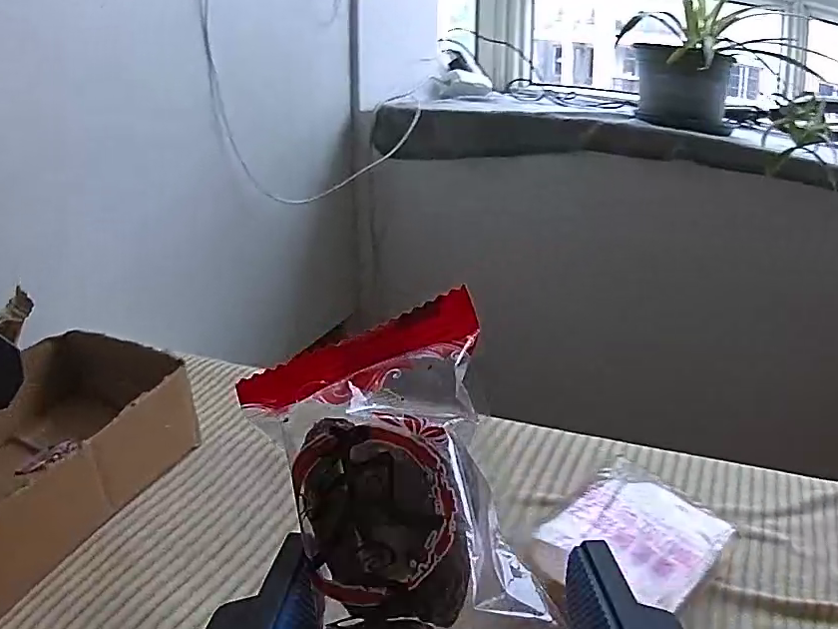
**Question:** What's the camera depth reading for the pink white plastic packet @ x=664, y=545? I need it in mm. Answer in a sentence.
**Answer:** I'd estimate 293 mm.

